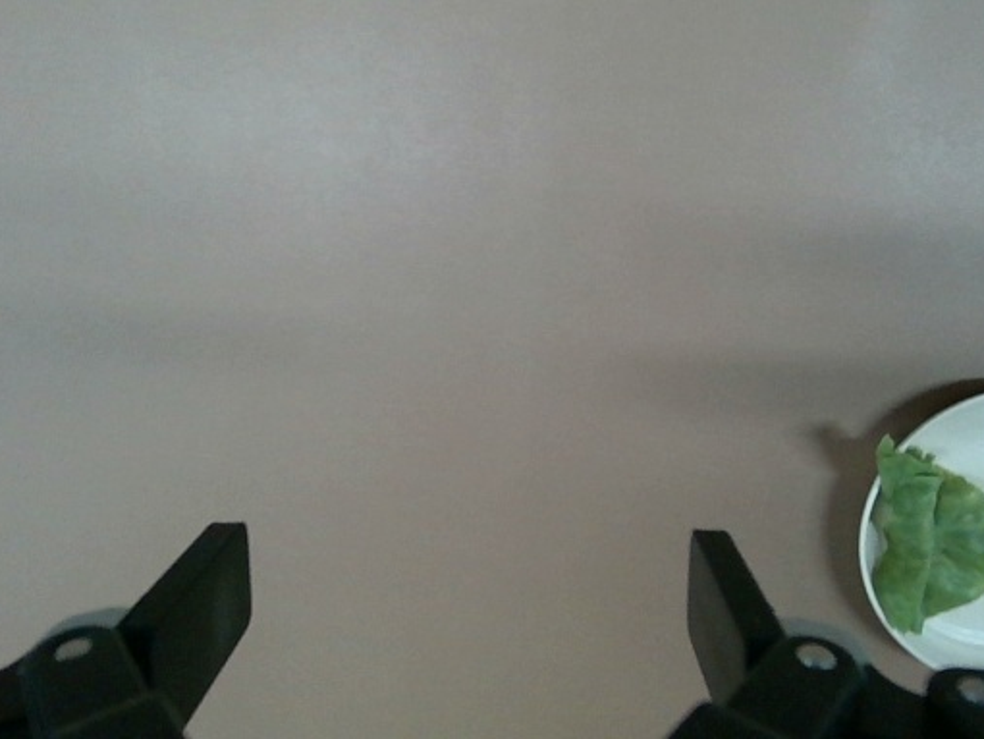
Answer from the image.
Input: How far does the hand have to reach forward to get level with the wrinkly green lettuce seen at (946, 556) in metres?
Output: Around 0.298 m forward.
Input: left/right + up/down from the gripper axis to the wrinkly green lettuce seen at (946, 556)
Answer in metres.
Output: Go 0.283 m to the right and 0.138 m down.
